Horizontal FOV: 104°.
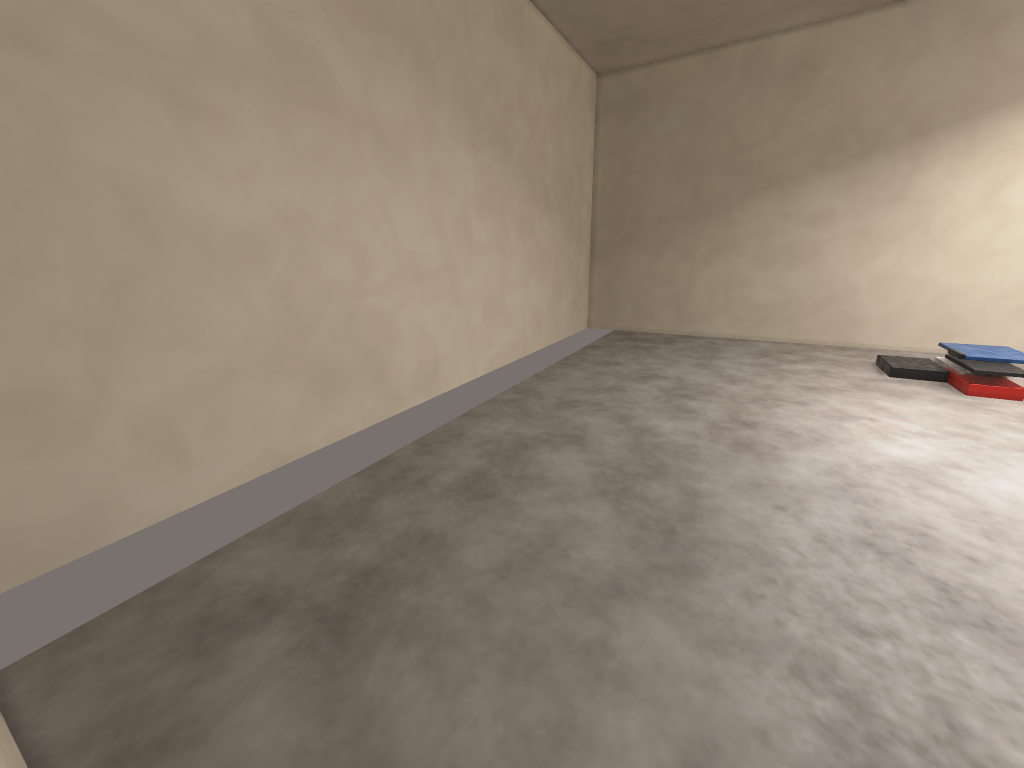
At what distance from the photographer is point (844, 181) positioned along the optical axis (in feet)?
13.33

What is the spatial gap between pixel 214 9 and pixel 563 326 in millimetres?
4002

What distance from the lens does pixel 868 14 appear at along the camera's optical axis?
3683 millimetres

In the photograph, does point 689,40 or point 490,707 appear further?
point 689,40

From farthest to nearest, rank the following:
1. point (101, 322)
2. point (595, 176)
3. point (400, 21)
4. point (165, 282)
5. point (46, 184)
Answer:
point (595, 176), point (400, 21), point (165, 282), point (101, 322), point (46, 184)

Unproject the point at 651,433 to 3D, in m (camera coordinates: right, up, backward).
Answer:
(0.822, -0.292, -2.373)

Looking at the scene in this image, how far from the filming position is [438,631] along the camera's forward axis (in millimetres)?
1142

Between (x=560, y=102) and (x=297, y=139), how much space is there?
325.2 cm

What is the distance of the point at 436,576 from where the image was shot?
4.393 ft

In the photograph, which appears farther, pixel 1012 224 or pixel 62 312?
pixel 1012 224

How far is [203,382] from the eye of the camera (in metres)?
1.72

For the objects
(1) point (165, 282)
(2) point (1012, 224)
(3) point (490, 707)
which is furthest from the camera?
(2) point (1012, 224)

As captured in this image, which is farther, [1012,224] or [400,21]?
[1012,224]

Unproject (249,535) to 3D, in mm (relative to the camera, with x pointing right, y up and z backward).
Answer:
(-1015, -586, -1558)

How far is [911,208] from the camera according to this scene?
388.1 centimetres

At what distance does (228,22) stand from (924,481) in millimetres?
3574

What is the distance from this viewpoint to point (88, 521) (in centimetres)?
146.4

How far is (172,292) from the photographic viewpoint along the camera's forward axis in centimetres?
158.7

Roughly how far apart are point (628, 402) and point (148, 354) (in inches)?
102.64

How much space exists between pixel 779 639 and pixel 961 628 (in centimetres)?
52.1

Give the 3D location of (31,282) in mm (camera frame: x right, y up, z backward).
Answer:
(-1518, 321, -1273)

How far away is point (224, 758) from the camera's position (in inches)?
33.83

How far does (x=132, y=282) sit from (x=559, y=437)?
2.00 metres
